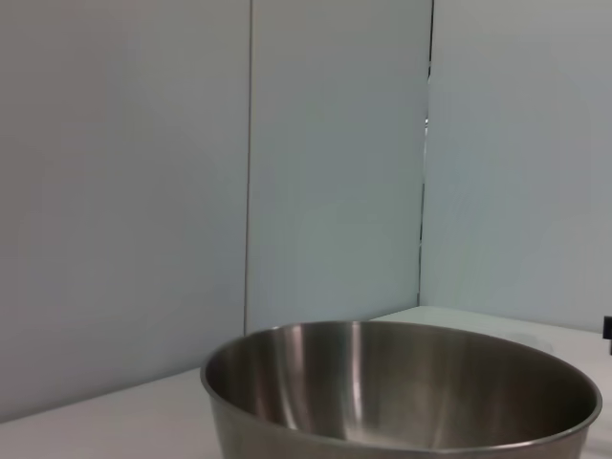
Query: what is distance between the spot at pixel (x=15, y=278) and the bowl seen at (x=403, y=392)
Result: 31.1 centimeters
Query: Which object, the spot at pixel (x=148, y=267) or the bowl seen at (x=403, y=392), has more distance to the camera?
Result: the spot at pixel (x=148, y=267)
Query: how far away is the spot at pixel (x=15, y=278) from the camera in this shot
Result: 46.5 centimeters
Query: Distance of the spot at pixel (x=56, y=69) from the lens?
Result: 47.9 centimeters
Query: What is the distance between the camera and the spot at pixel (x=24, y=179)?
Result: 46.4 centimeters
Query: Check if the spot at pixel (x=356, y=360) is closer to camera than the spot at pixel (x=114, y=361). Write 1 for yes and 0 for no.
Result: 1
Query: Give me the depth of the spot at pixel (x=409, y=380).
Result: 41.6 centimeters
